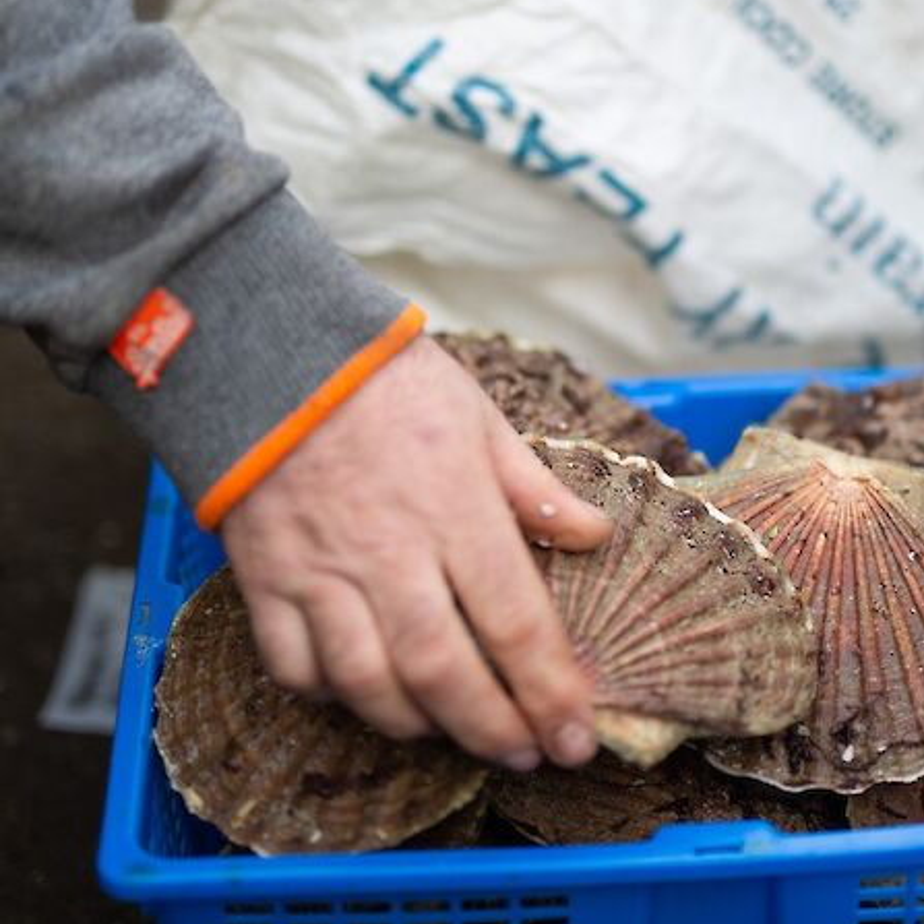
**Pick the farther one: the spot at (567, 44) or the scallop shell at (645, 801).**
spot at (567, 44)

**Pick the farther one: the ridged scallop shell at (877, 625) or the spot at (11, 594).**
spot at (11, 594)

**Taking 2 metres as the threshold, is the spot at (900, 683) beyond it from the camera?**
no

